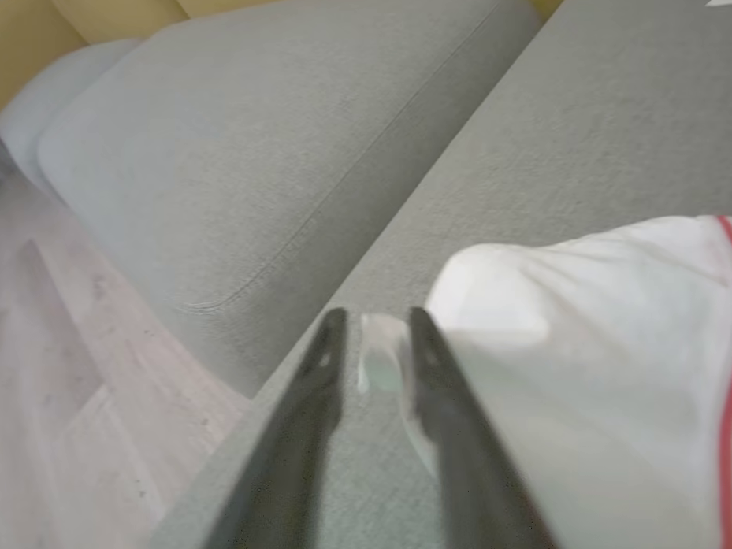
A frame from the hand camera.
Between point (79,237) and point (689,122), which is further from where the shot was taken?
Options: point (689,122) | point (79,237)
Answer:
point (79,237)
How far does point (433,213) lie from the point of view of this shot?
Options: 23.6 centimetres | 47.7 centimetres
Answer:
23.6 centimetres
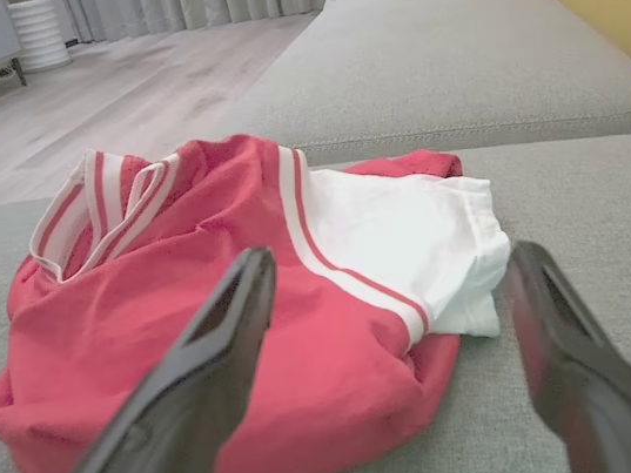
Between point (342,143) and the garment near (185,281), which is further from where the shot was taken?
Options: the garment near (185,281) | point (342,143)
Answer:
point (342,143)
How far does point (616,100) lie from the point of view of this shot?
Options: 38.4 centimetres | 25.9 centimetres | 57.0 centimetres
Answer:
57.0 centimetres
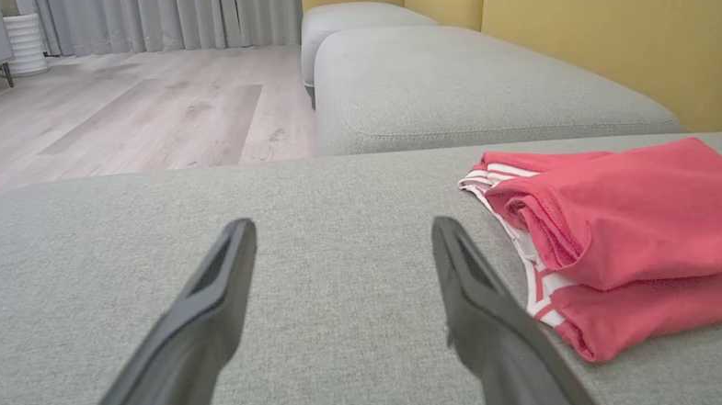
Between point (326,315) and point (25,161), which is further from where the shot was taken?
Options: point (326,315) | point (25,161)
Answer:
point (25,161)
How far does point (517,276) lie from the point of view of this shot?
Options: 26.4 centimetres | 6.1 centimetres | 12.7 centimetres | 3.0 centimetres
Answer:
26.4 centimetres
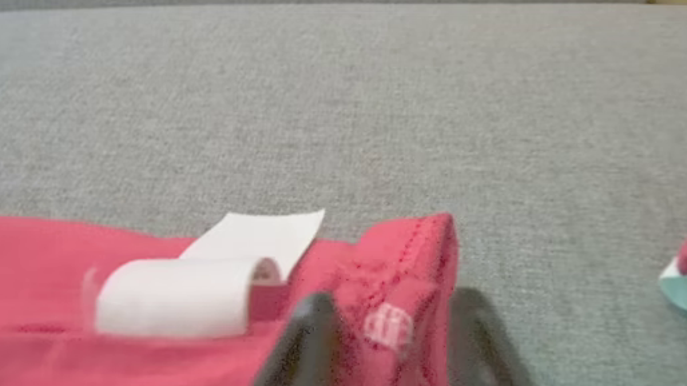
Between the curled white label near (189,295) and point (222,116), which is further from where the shot was taken?
Options: the curled white label near (189,295) | point (222,116)
Answer:
point (222,116)
How far does point (108,213) lie from the point of view of this shot?
Options: 35.9 centimetres | 17.9 centimetres
Answer:
17.9 centimetres
